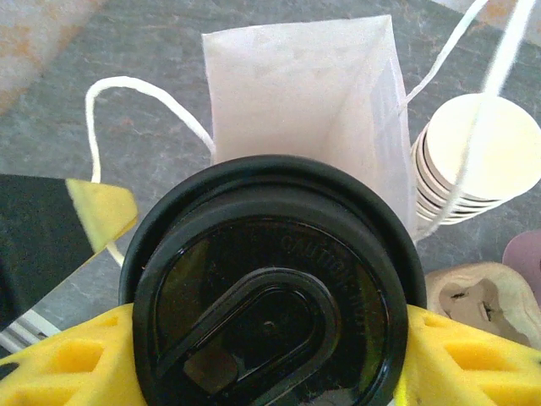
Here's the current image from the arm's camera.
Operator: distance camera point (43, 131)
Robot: approx. 48.3 centimetres
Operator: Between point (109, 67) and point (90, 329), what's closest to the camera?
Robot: point (90, 329)
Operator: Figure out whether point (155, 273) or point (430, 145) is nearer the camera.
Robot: point (155, 273)
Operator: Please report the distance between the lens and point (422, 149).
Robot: approx. 26.7 centimetres
